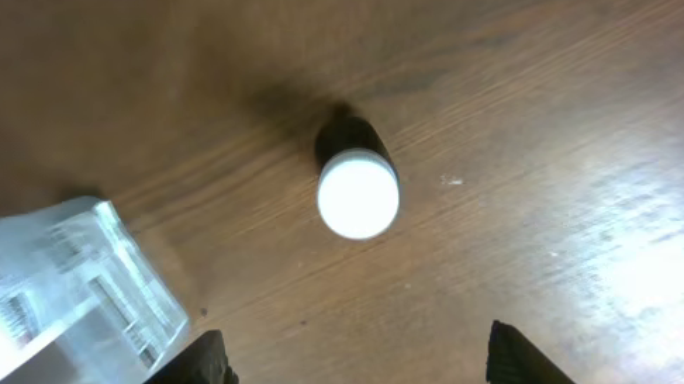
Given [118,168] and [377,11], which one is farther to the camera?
[118,168]

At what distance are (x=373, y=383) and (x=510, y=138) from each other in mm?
184

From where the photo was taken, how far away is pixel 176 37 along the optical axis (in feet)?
0.861

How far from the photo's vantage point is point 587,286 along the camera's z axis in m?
0.288

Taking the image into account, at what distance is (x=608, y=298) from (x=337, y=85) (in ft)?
0.713

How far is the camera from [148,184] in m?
0.284

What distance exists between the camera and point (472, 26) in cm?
25.4

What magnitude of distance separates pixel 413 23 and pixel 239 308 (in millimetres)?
208

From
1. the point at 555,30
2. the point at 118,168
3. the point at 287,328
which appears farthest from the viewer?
the point at 287,328

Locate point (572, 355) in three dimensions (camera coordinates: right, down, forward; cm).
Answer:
(15.1, 10.7, 30.0)

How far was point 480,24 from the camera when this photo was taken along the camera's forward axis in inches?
10.00

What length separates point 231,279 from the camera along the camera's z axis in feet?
0.975

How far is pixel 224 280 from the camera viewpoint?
29.8 cm

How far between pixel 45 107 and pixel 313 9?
0.571 feet

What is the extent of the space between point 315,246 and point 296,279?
0.085ft

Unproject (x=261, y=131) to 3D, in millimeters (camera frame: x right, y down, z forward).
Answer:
(-48, -36, 273)

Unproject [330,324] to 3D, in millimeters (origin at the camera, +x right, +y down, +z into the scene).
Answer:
(-8, 87, 302)

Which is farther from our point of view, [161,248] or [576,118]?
[161,248]

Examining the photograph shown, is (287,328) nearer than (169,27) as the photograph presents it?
No

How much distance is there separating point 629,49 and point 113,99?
0.986 feet

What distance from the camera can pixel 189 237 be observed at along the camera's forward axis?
29.1cm

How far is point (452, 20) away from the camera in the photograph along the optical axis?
0.833 ft

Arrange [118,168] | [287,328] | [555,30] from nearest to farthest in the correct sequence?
1. [555,30]
2. [118,168]
3. [287,328]
